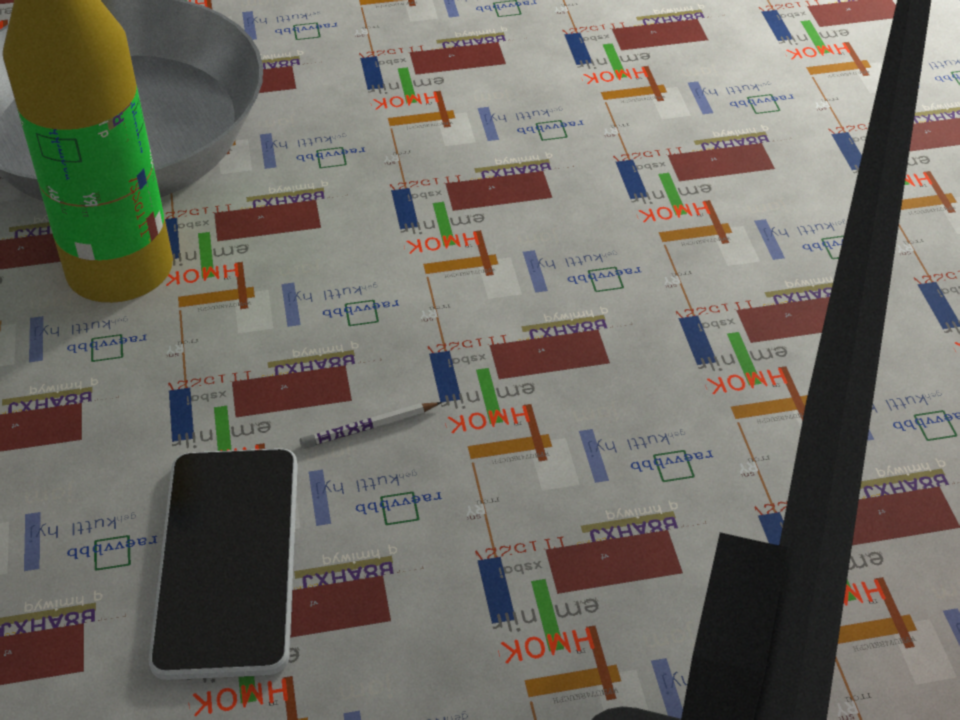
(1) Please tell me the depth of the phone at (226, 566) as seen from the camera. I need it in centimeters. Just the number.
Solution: 87.0
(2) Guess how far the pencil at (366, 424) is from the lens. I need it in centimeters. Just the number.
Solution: 94.8
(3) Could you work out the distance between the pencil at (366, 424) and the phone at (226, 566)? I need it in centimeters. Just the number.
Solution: 13.5
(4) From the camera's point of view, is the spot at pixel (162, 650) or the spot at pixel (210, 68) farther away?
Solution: spot at pixel (210, 68)
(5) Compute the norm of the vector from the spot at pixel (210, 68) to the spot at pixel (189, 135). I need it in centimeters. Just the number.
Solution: 8.2
